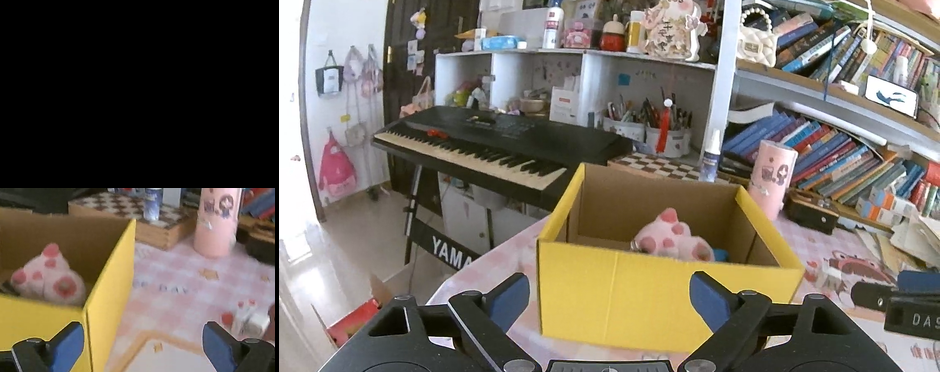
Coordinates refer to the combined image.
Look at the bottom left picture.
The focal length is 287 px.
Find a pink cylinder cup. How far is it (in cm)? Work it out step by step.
Pixel: (217, 215)
Endpoints: (197, 211), (238, 218)
Size in the image = sqrt((238 - 197)^2 + (218 - 211)^2) = 42 px
Physical size: about 8.0 cm
Distance from the camera = focal length * physical size / size in the image = 287 * 8.0 / 42 = 54.7 cm
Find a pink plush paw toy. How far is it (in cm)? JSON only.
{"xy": [44, 278], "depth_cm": 35.0}
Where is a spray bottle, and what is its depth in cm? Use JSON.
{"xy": [152, 194], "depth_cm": 56.5}
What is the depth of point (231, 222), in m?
0.527
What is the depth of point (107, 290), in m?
0.283
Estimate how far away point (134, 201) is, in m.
0.706
